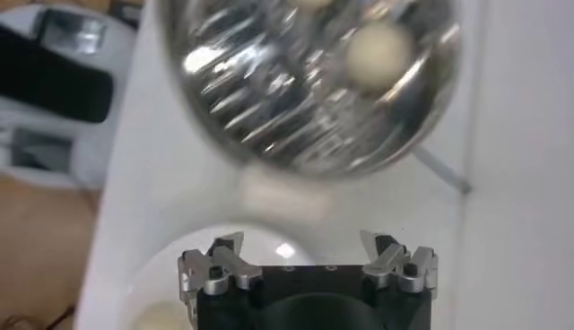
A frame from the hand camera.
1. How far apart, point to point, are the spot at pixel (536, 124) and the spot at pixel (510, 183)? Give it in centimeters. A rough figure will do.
13cm
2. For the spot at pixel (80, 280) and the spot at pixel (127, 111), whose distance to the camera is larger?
The spot at pixel (80, 280)
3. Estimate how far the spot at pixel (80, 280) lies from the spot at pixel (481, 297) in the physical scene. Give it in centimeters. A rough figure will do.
126cm
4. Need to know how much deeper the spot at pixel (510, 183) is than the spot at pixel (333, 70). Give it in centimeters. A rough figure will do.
18cm
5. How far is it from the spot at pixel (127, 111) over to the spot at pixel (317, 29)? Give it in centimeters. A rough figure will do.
31cm
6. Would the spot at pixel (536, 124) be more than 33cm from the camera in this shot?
Yes
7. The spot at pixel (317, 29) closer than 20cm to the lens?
No
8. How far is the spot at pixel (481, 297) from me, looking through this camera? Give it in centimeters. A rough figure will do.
51cm
